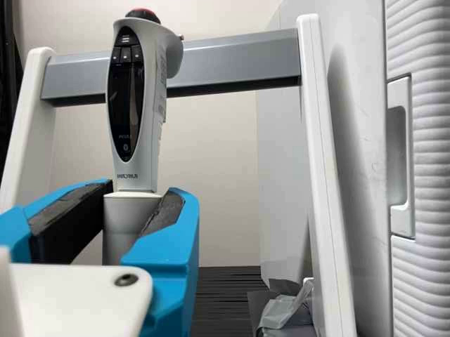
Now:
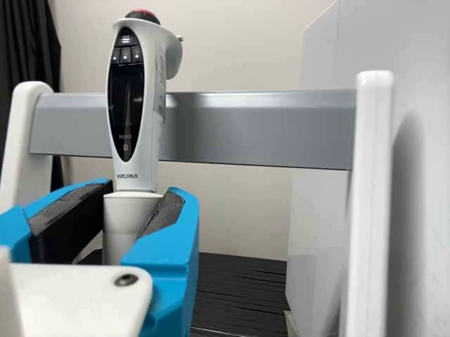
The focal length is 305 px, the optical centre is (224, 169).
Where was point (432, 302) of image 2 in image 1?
[369, 159]
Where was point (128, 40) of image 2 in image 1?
moved
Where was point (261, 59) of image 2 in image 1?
hidden
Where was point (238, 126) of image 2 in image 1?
[217, 59]
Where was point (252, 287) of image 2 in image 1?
[231, 287]
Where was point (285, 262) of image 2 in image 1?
[259, 267]
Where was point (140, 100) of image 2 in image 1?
moved
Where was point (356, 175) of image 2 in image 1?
[304, 78]
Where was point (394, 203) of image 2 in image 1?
[335, 115]
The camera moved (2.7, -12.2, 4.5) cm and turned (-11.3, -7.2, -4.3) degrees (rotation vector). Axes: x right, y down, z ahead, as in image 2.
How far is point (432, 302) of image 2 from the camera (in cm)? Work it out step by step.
Same point in image 1: (369, 159)
Lens distortion: small
Without the rotation = (369, 159) rotated by (11.3, 7.2, 4.3) degrees = (426, 108)
Shift in y = 108 - 302 = -194 px
Pixels from centre = 108 - 169 = -61 px
Depth = (focal length · move down - pixels from centre · move ahead) / shift = (305 · (-12.2) - (-61) · 4.5) / (-194) = (-3721 - (-274.5)) / (-194) = -3446.5 / (-194) = 17.8 cm
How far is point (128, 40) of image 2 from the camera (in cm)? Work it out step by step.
Same point in image 1: it moved, so can't triangulate
Estimated depth ≈ 13.3 cm
